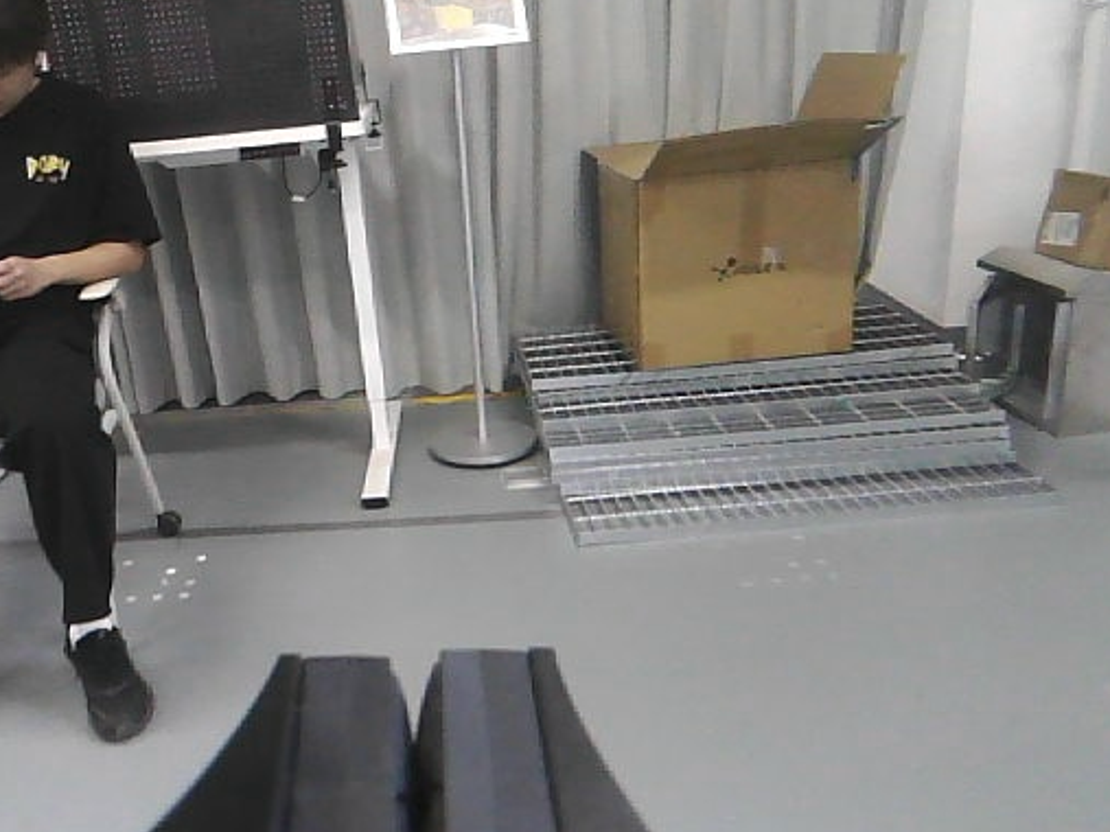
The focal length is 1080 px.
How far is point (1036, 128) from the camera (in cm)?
278.6
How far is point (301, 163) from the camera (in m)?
2.766
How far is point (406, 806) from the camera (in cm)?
8.9
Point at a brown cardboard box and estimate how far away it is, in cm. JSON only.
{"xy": [1091, 211], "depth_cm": 244.5}
